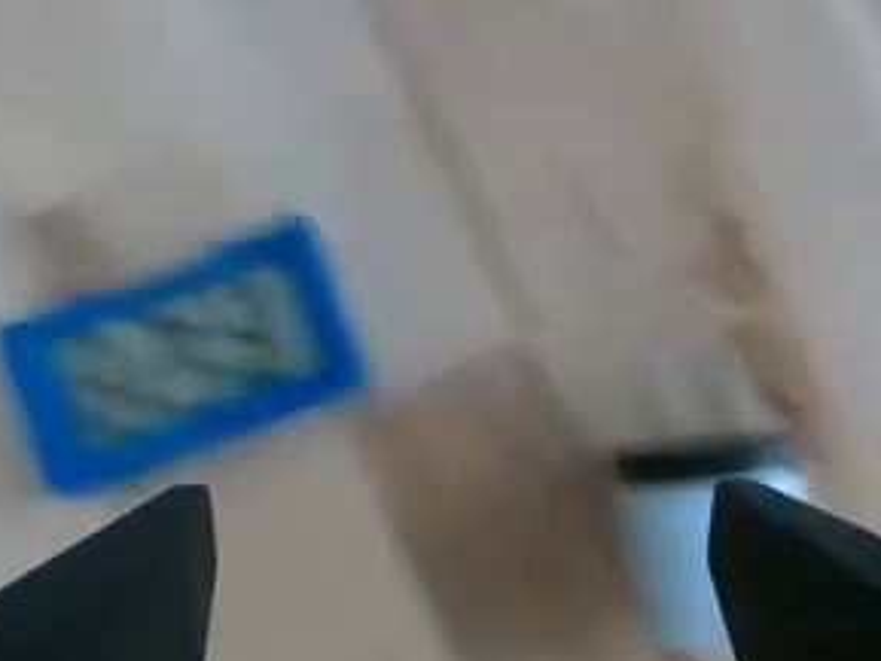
<question>Please, the length of the flat blue rectangular block, in cm? Leave out the unit.</question>
<answer>6.4</answer>
<question>Set the gripper width for the flat blue rectangular block: how wide is it, in cm? Leave out the unit.</question>
<answer>3.4</answer>
